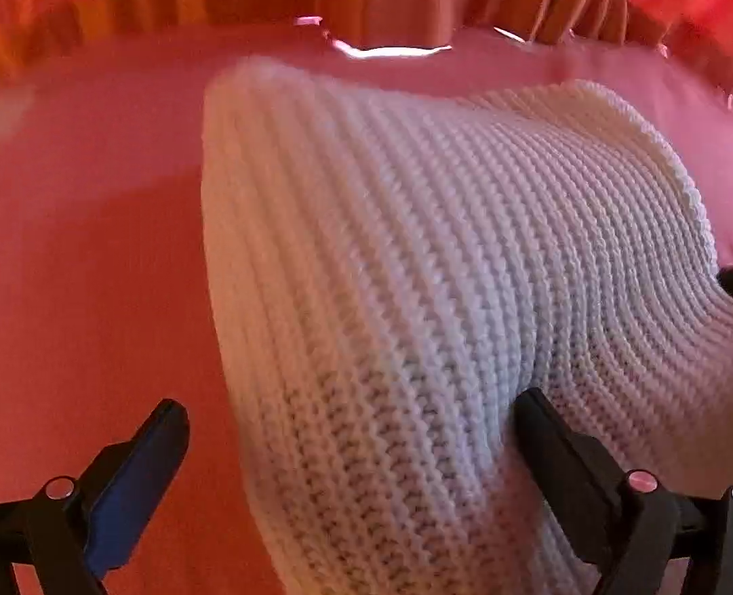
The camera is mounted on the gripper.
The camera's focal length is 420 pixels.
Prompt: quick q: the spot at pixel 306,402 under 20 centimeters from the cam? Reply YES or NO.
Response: YES.

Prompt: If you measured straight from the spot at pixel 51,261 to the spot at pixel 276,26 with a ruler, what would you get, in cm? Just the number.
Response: 31.4

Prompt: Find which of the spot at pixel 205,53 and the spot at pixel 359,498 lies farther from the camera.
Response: spot at pixel 205,53

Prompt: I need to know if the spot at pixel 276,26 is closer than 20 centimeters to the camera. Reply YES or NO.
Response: NO.

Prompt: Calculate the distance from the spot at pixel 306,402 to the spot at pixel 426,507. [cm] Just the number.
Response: 3.8

